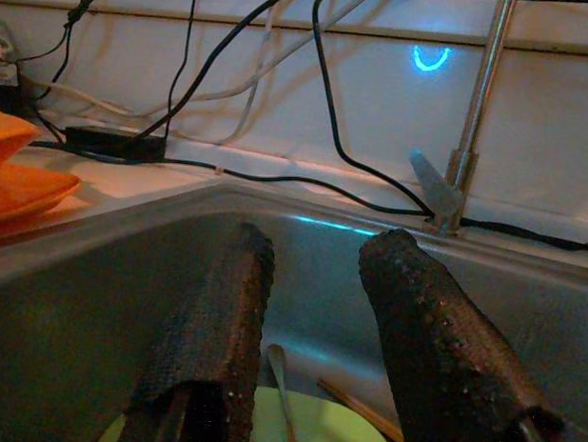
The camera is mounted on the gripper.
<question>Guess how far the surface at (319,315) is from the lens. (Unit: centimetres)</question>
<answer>~43.0 centimetres.</answer>
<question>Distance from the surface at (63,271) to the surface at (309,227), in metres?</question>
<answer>~0.236 metres.</answer>
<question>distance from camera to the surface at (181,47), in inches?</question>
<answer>~20.3 inches.</answer>
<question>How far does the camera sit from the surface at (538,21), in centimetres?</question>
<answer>~36.1 centimetres.</answer>
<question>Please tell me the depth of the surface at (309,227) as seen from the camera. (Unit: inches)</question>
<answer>~16.3 inches.</answer>
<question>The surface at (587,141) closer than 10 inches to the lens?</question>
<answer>No.</answer>
